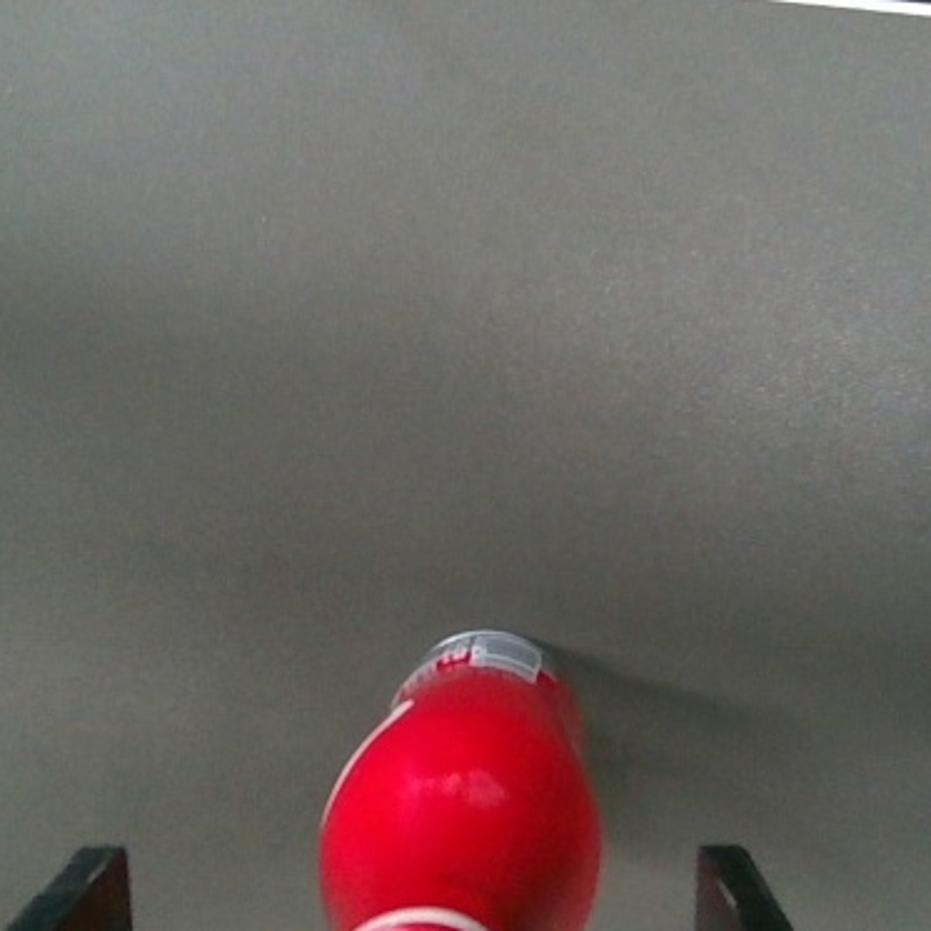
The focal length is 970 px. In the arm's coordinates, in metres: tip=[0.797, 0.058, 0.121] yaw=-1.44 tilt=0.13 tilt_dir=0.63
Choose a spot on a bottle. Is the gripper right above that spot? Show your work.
Bottle: at (460, 837)
Where the gripper would land: (402, 863)
Gap right in the picture: about 0.010 m
Gap up in the picture: about 0.010 m
Picture right, in the arm's axes = (cos(yaw), sin(yaw)) = (cos(-1.44), sin(-1.44)) = (0.130, -0.991)
Picture up, in the arm's axes = (-sin(yaw), cos(yaw)) = (0.991, 0.130)
Move = gap right * picture right + gap up * picture up = 0.010 * (0.130, -0.991) + 0.010 * (0.991, 0.130) = (0.011, -0.009) m
Target = tip + move = (0.797, 0.058) + (0.011, -0.009) = (0.808, 0.049) m
Distance to move = sqrt(0.011^2 + (-0.009)^2) = 0.014 m
Lined up (within 0.02 m)? 0.014 < 0.02, so yes
